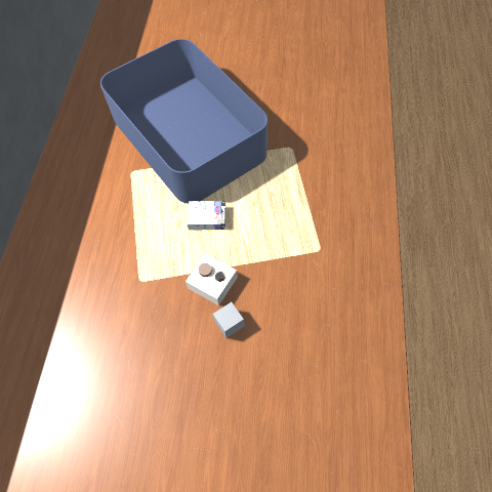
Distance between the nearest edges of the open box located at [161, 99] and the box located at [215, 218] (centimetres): 0.9 cm
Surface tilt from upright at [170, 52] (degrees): 0 deg
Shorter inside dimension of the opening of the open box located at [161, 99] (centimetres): 24.4 cm
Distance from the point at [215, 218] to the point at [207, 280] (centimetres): 15.0 cm
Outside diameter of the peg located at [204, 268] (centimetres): 2.6 cm
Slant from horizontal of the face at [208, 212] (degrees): 0 deg
